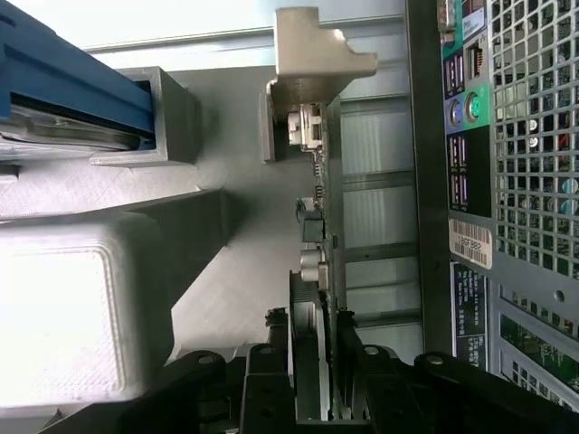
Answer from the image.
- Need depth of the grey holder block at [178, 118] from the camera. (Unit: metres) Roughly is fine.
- 0.16 m
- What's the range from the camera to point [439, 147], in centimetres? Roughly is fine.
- 17 cm
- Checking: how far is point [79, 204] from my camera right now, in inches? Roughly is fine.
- 7 in
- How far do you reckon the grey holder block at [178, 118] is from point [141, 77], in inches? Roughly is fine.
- 1 in
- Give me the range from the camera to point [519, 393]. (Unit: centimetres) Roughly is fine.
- 8 cm
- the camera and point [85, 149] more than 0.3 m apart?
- no
